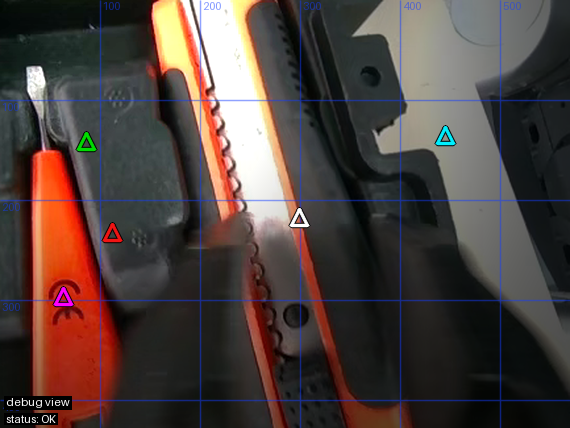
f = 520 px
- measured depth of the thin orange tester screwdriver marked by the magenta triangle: 10 cm
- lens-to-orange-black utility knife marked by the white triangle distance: 11 cm
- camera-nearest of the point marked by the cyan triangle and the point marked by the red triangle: The point marked by the red triangle
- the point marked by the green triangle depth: 10 cm
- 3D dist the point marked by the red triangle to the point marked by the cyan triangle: 9 cm
